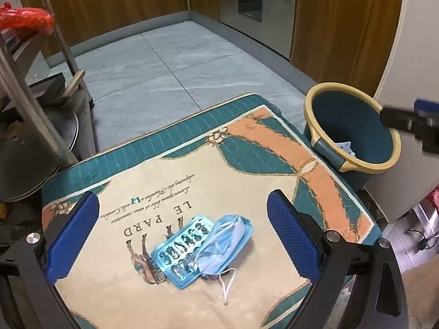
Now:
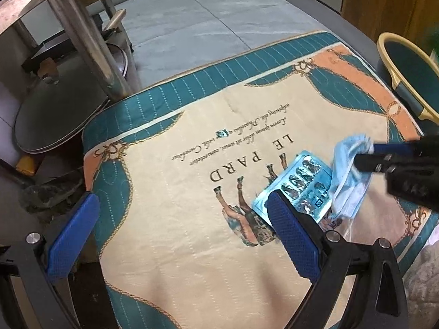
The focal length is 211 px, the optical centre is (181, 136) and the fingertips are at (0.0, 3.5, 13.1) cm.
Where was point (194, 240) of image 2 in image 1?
[111, 277]
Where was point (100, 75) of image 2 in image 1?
[50, 149]
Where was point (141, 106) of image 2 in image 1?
[82, 175]
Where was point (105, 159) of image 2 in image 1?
[55, 214]
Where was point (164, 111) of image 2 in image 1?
[97, 180]
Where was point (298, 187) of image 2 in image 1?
[188, 244]
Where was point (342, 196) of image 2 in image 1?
[205, 260]
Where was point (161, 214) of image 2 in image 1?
[90, 257]
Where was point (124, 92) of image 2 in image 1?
[70, 161]
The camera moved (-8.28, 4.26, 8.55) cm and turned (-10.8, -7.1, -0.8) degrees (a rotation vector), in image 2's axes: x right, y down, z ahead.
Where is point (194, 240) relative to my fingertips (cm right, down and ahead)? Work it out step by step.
Match in image 1: (111, 277)
Lens distortion: too large to triangulate
Depth ≈ 19.5 cm
Right of the camera ≈ 1.3 cm
Down from the camera ≈ 10.6 cm
Offset = (right, down, depth) - fingertips = (1.3, 10.6, 19.5) - (0.0, 3.5, 13.1) = (1.3, 7.1, 6.4) cm
Between the fingers? no
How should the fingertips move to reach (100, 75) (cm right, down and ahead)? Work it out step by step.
Match in image 1: (50, 149)
Lens distortion: too large to triangulate
Depth ≈ 27.3 cm
Right of the camera ≈ -11.4 cm
Down from the camera ≈ -8.6 cm
Offset = (right, down, depth) - fingertips = (-11.4, -8.6, 27.3) - (0.0, 3.5, 13.1) = (-11.4, -12.1, 14.2) cm
Between the fingers? no
